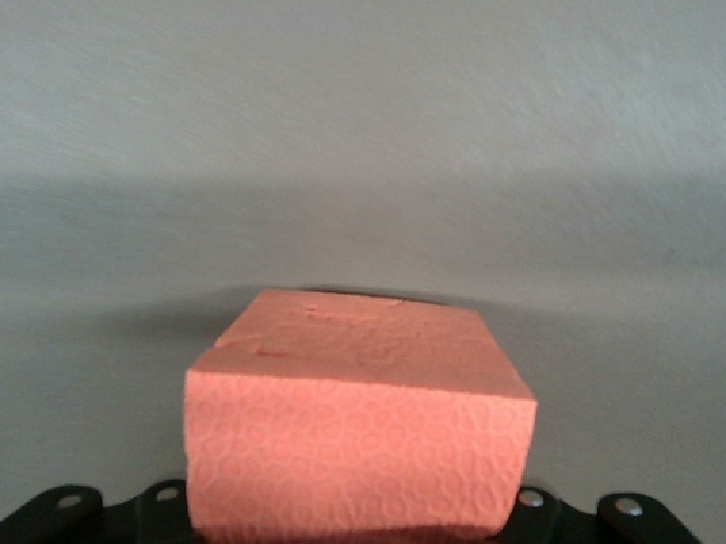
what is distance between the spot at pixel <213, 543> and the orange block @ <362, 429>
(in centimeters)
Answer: 3.2cm.
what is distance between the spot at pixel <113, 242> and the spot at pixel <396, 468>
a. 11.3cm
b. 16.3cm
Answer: a
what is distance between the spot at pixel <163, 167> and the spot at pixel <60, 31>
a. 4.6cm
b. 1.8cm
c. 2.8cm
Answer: a
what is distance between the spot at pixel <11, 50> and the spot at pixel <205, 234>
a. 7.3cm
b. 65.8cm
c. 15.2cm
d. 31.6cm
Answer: a
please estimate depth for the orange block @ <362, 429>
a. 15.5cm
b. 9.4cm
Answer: b
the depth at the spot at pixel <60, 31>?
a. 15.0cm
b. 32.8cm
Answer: a
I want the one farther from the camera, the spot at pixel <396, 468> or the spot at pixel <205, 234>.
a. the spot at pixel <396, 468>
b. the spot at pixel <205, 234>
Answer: b
